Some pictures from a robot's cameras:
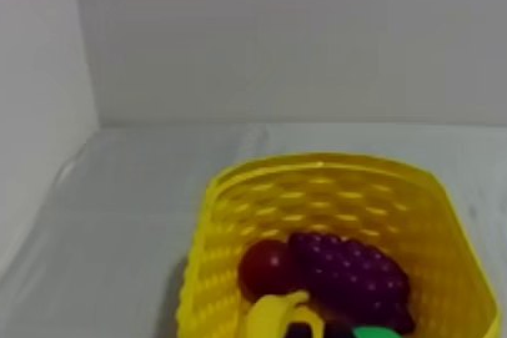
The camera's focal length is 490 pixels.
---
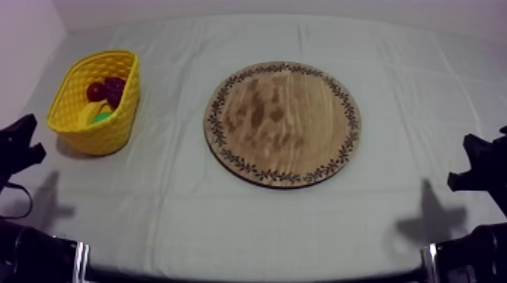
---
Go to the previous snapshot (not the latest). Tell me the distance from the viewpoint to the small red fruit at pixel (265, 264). ~15.4 inches.
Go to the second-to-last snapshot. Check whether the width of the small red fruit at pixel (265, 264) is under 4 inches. Yes.
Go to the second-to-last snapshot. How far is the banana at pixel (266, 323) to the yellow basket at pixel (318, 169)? ~5.4 inches.
